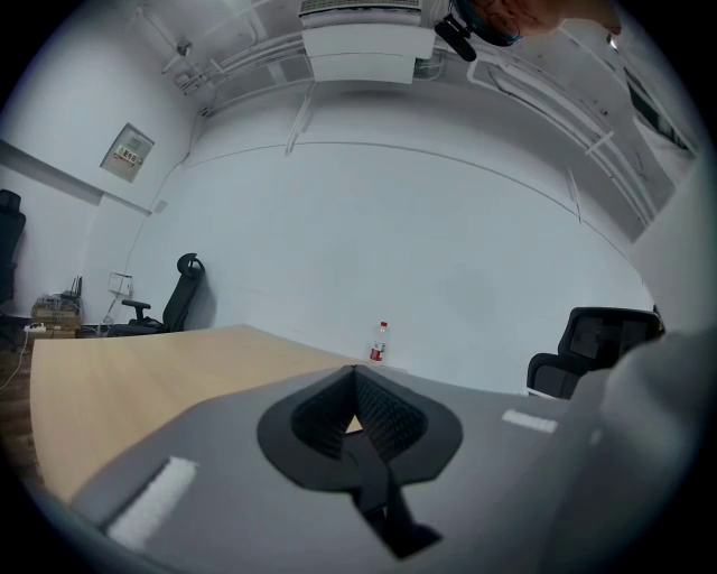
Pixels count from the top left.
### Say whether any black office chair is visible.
Yes, black office chairs are visible.

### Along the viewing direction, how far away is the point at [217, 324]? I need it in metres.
0.978

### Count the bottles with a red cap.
One bottle.

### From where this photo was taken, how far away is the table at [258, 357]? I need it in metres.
0.591

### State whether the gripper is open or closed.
The gripper is closed, with its fingertips meeting.

